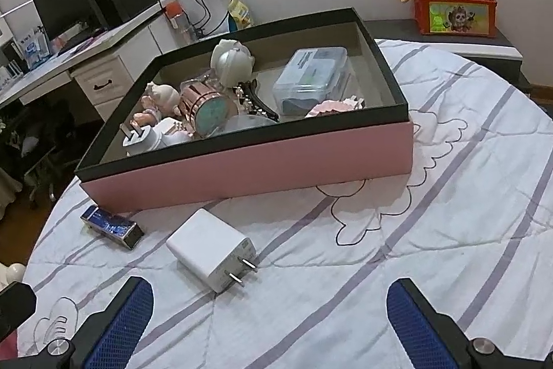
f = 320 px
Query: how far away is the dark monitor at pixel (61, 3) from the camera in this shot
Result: 120.4 cm
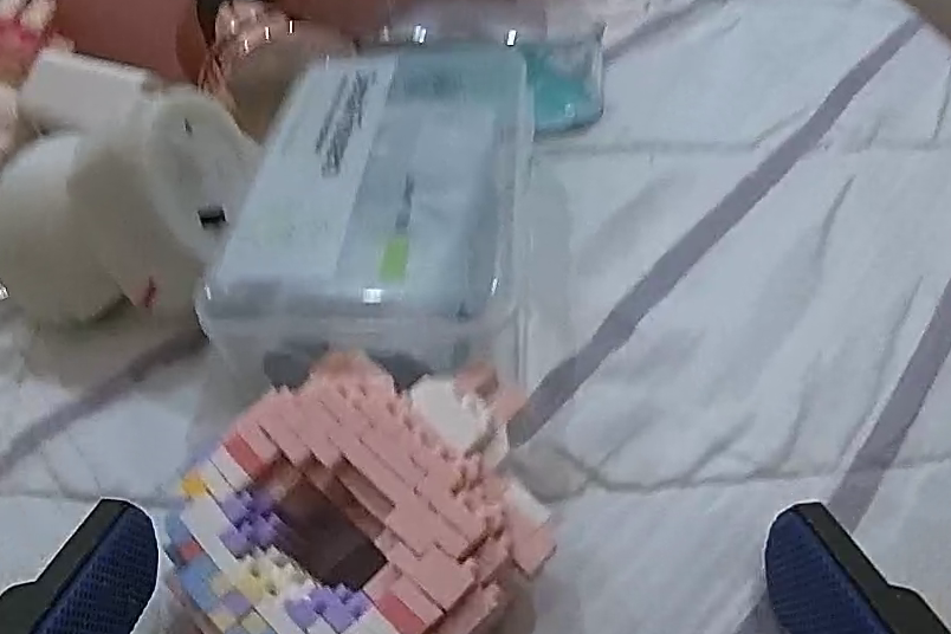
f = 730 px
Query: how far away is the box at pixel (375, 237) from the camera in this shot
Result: 12.9 cm
